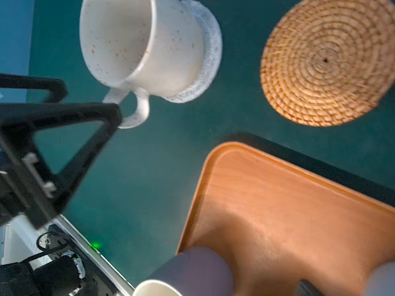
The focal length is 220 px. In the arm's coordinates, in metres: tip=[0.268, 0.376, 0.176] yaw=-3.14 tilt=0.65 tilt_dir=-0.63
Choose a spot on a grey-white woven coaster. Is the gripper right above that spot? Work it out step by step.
Grey-white woven coaster: pixel (210, 50)
Where the gripper would land: (269, 205)
Gap right in the image ≈ -0.064 m
Gap up in the image ≈ 0.152 m
Image right, in the arm's axes = (cos(yaw), sin(yaw)) = (cos(-3.14), sin(-3.14)) = (-1.000, -0.002)
Image up, in the arm's axes = (-sin(yaw), cos(yaw)) = (0.002, -1.000)
Move = gap right × image right + gap up × image up = -0.064 × (-1.000, -0.002) + 0.152 × (0.002, -1.000) = (0.064, -0.152) m
New position = tip + move = (0.268, 0.376) + (0.064, -0.152) = (0.332, 0.224) m
Length of the move = √(0.064² + (-0.152)²) = 0.165 m
Lined up (within 0.02 m)? 0.165 ≥ 0.02, so no
